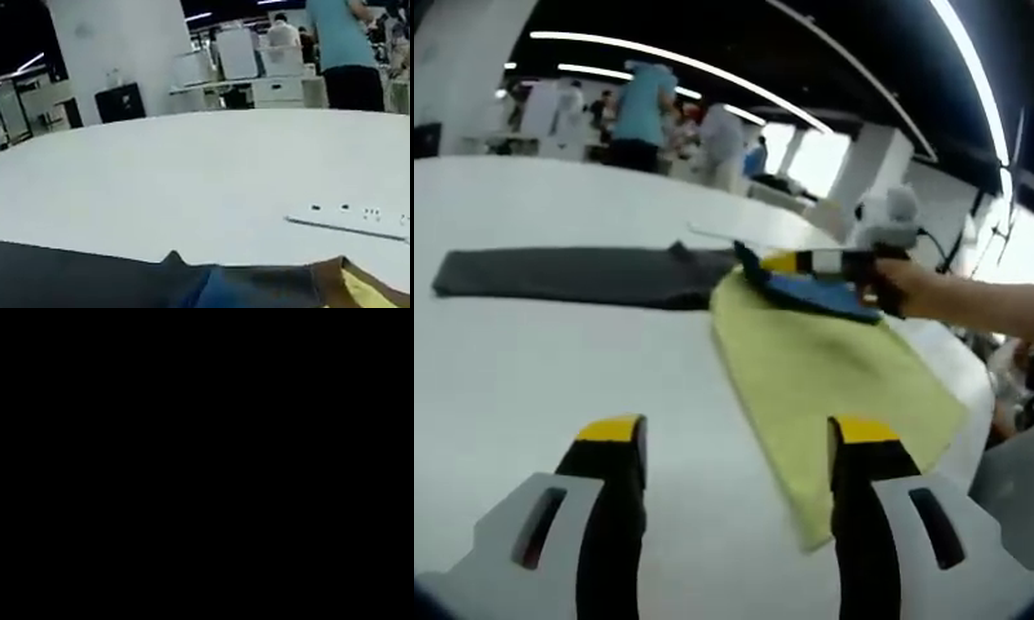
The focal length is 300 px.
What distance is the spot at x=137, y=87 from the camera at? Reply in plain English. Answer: The spot at x=137, y=87 lies at roughly 251.8 centimeters from the camera.
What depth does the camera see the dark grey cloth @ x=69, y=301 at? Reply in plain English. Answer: The picture puts the dark grey cloth @ x=69, y=301 at a depth of 20.3 centimeters.
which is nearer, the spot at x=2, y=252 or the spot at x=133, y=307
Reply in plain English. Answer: Between the spot at x=2, y=252 and the spot at x=133, y=307, the one more in the foreground is the spot at x=133, y=307.
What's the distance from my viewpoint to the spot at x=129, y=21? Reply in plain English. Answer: The spot at x=129, y=21 appears at a camera distance of 243.5 centimeters.
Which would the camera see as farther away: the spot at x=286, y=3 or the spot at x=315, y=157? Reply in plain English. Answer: Out of the spot at x=286, y=3 and the spot at x=315, y=157, the one further from the camera is the spot at x=286, y=3.
